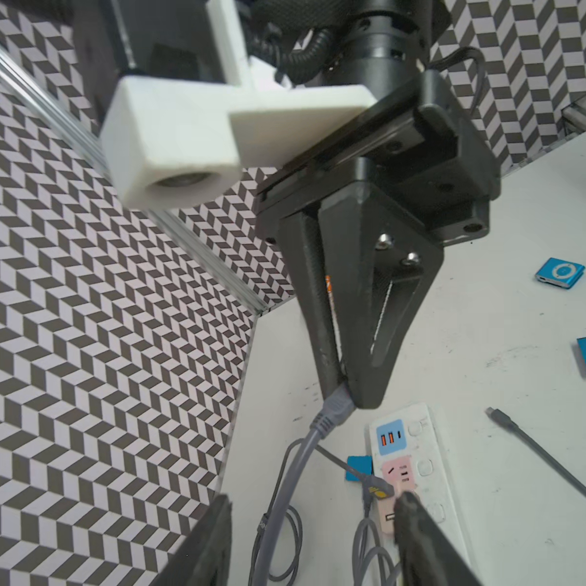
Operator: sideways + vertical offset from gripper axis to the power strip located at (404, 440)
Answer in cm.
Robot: Right: 12.1 centimetres and down: 20.1 centimetres
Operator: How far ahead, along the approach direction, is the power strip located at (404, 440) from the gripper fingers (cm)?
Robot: 21.3 centimetres
